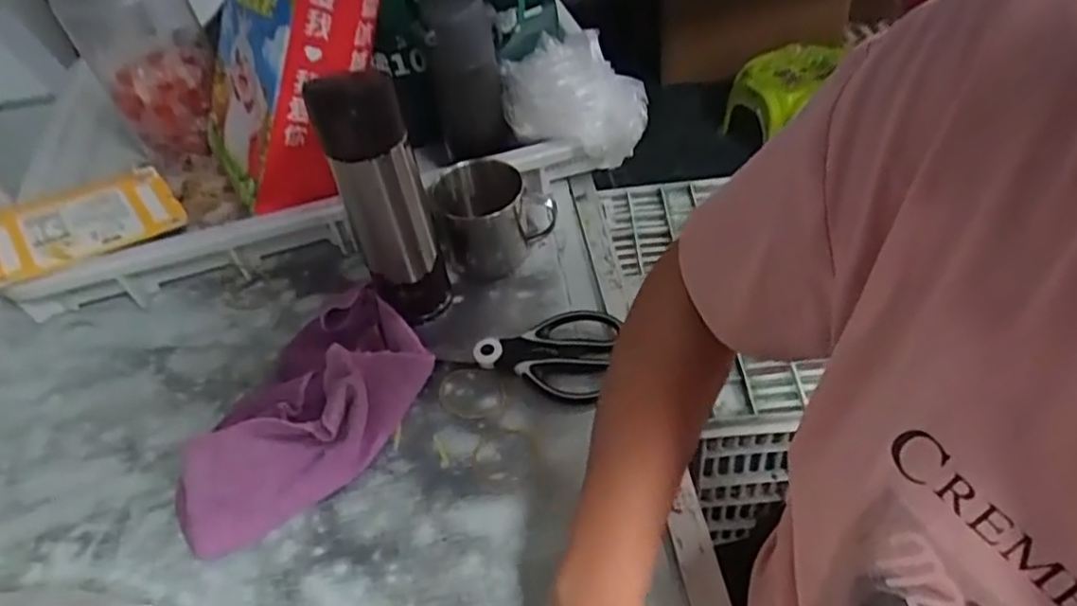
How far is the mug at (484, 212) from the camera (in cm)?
64.8
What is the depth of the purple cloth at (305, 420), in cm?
54.6
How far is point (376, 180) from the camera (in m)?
0.524
